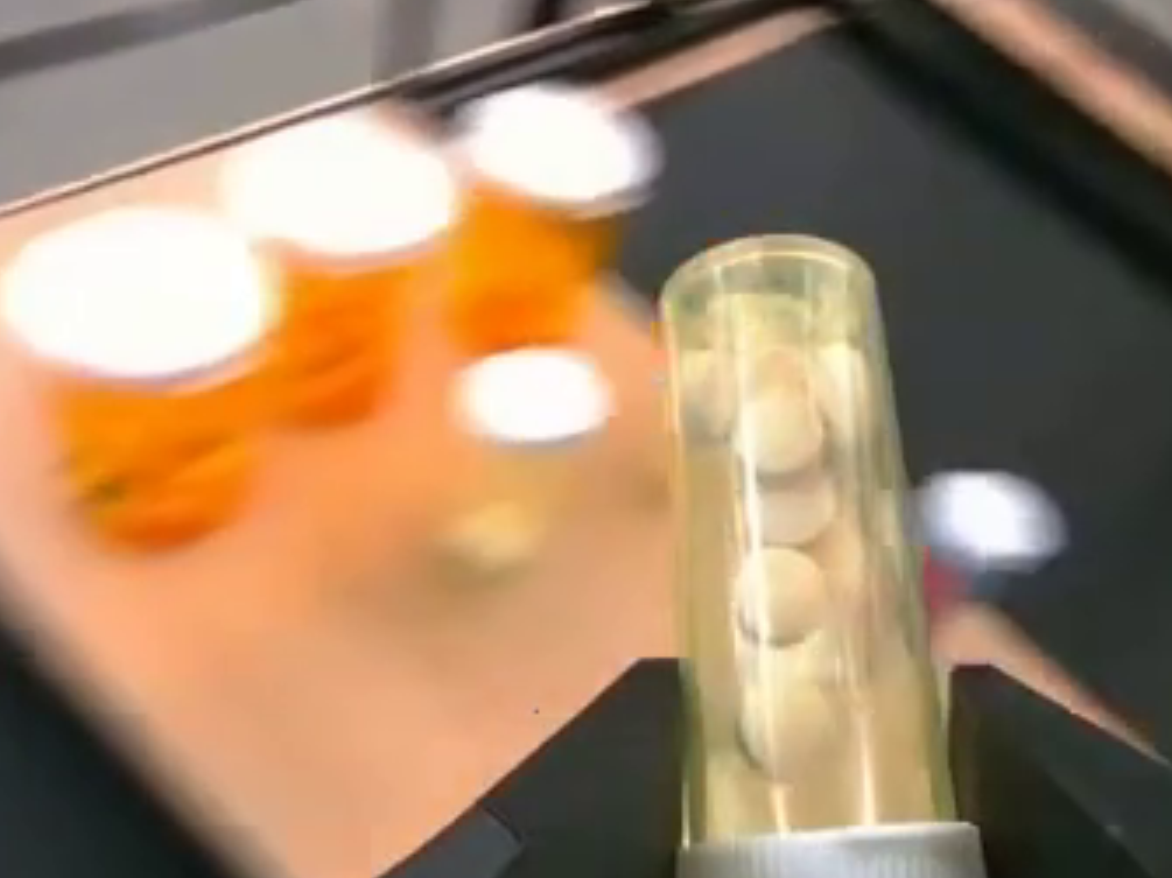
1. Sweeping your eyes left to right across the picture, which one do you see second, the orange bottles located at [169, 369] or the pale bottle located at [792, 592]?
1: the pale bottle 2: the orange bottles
1
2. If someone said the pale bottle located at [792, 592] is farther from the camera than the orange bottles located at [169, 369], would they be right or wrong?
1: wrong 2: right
1
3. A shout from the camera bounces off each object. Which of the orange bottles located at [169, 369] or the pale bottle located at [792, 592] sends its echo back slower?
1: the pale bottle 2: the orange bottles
2
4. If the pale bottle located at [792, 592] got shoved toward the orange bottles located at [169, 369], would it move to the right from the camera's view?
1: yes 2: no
2
